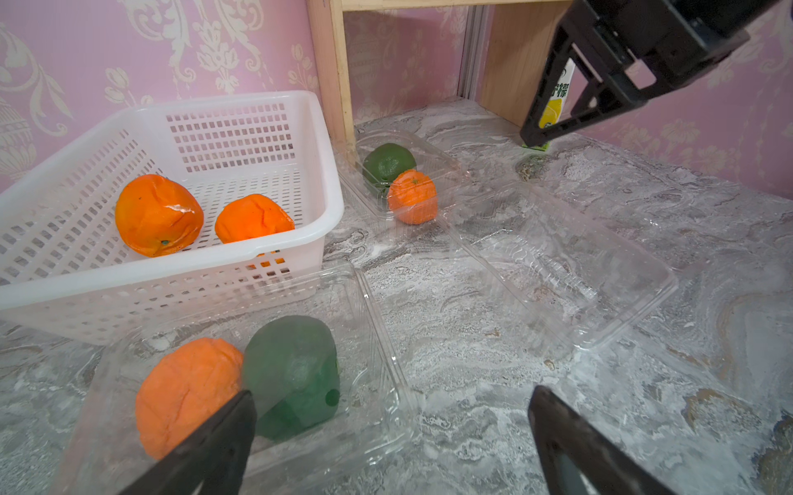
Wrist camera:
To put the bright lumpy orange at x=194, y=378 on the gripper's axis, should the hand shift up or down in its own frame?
Down
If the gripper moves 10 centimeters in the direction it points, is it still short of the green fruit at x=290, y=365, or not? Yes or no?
No
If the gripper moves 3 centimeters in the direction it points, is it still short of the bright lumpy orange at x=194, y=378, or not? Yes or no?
Yes
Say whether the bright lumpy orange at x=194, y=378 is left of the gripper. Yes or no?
Yes
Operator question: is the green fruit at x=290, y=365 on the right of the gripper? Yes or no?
No
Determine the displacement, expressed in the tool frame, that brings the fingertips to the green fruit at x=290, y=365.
6.1 centimeters to the left / 4.6 centimeters down / 5.3 centimeters forward
